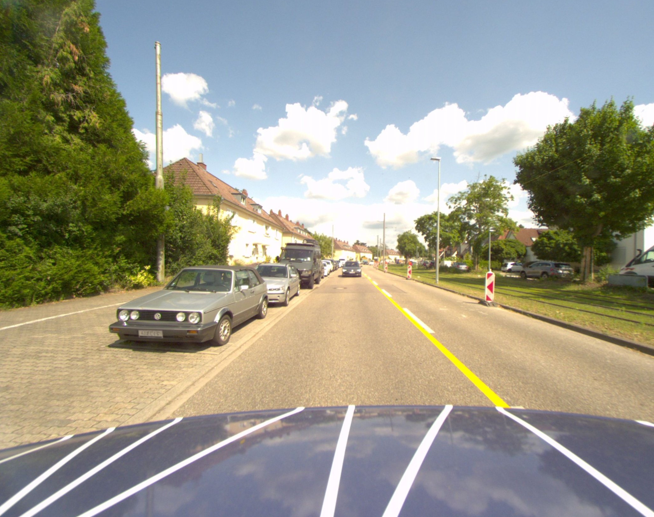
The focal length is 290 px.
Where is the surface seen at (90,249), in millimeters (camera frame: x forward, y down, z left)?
(9925, -276, 7477)

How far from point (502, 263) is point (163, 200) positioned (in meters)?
50.3

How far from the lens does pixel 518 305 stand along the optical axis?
9936 millimetres

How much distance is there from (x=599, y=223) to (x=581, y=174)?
3.04 metres

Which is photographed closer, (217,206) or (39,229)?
(39,229)

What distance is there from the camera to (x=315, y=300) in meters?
12.1

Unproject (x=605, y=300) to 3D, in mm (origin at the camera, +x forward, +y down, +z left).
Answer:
(11599, 1874, -12341)

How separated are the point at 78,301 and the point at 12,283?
1.87 metres

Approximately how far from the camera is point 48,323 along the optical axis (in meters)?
7.07

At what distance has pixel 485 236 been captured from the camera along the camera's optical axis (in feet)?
119

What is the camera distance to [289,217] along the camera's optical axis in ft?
213

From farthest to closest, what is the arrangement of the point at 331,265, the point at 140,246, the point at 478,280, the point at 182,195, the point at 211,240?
1. the point at 331,265
2. the point at 478,280
3. the point at 211,240
4. the point at 182,195
5. the point at 140,246

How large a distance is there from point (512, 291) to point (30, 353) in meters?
18.1

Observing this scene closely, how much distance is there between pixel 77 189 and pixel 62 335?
21.7 ft

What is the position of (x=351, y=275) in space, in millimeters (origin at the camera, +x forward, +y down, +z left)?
(25359, 1519, -2249)

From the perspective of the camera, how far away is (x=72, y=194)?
903 centimetres

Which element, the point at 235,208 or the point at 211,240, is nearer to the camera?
the point at 211,240

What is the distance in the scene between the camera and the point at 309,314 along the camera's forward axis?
29.6ft

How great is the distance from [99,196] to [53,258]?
6.98 feet

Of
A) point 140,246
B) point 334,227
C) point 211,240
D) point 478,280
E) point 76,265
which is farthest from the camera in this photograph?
point 334,227

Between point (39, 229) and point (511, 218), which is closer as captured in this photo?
point (39, 229)

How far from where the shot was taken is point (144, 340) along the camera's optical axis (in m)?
4.57

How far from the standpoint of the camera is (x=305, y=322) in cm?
784
